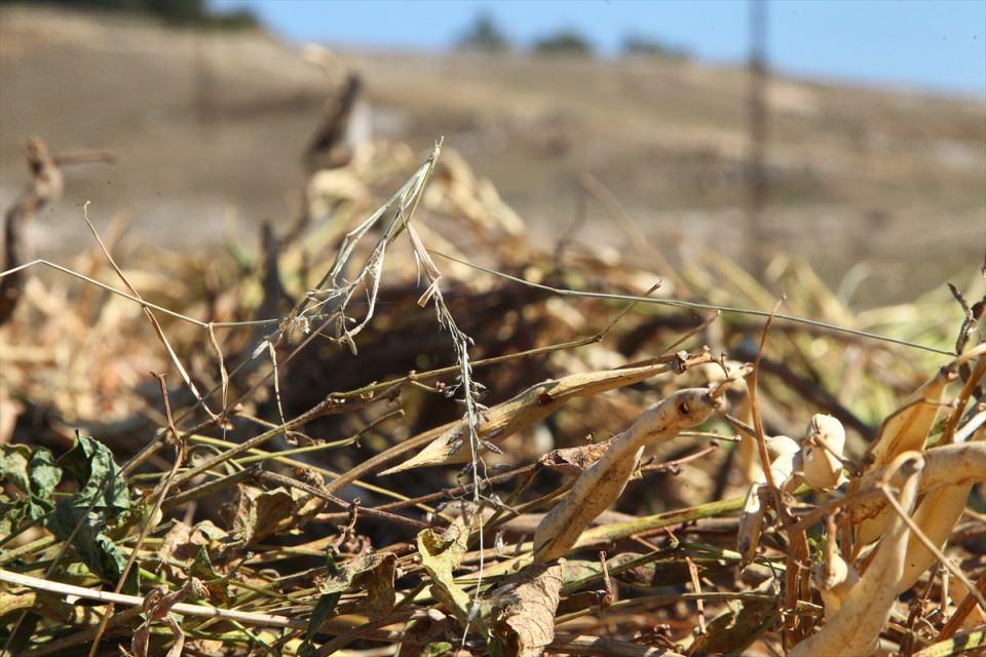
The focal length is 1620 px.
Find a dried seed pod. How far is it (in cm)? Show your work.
Location: (528, 413)
Endpoints: (383, 471), (707, 354)
Span in pixels = sqrt((707 - 383)**2 + (471 - 354)**2) = 344 px
Actual span ~ 10.3 cm
Distance = focal length * actual span / span in pixels = 1620 * 10.3 / 344 = 48.5 cm
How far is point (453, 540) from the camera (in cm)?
47.0
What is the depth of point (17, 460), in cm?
53.2
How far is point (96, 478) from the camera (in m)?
0.511
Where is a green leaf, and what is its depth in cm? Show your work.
Location: (92, 543)
Endpoints: (57, 504), (137, 592)
Span in pixels = sqrt((137 - 57)**2 + (592 - 504)**2) = 119 px
Actual span ~ 3.7 cm
Distance = focal length * actual span / span in pixels = 1620 * 3.7 / 119 = 50.4 cm
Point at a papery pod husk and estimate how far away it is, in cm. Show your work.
Location: (616, 470)
Endpoints: (534, 552), (705, 388)
Span in pixels = sqrt((705 - 534)**2 + (552 - 388)**2) = 237 px
Actual span ~ 6.7 cm
Distance = focal length * actual span / span in pixels = 1620 * 6.7 / 237 = 45.8 cm
